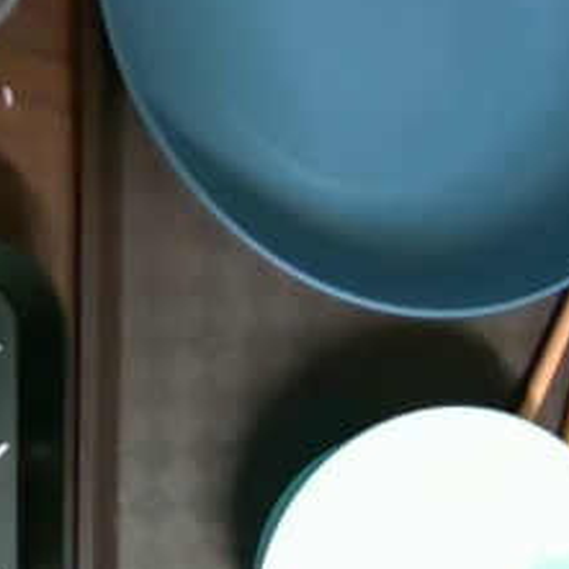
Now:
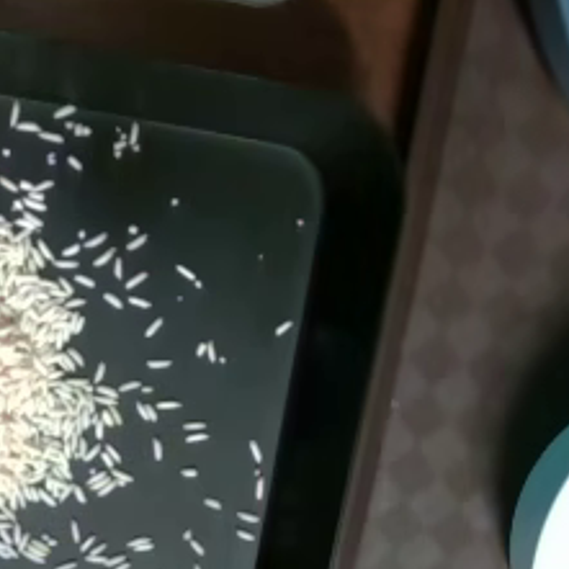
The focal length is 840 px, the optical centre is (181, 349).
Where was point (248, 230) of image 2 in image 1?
out of view
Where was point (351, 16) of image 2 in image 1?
[12, 152]
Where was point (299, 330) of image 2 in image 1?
[16, 449]
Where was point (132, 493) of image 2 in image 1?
out of view
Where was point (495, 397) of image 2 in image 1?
[217, 475]
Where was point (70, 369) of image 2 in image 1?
out of view
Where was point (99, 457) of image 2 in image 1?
out of view
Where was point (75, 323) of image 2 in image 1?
out of view
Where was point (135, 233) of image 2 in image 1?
out of view
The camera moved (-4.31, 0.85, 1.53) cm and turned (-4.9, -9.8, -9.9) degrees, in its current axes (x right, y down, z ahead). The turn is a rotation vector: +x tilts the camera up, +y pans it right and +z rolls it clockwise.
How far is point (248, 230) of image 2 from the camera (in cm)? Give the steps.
Match in image 1: out of view, so can't triangulate
Depth: about 24.0 cm
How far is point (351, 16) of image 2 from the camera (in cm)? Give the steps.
Match in image 1: (12, 152)
Lens distortion: small
Corrected for the turn = (12, 152) rotated by (4.9, 9.8, 9.9) degrees = (198, 64)
Shift in x = 198 - 351 = -153 px
Pixels from centre = 198 - 181 = 17 px
Depth = (focal length * move right - pixels from centre * move ahead) / shift = (840 * (-4.31) - 17 * 1.53) / (-153) = (-3620.4 - 26.01) / (-153) = -3646.41 / (-153) = 23.8 cm
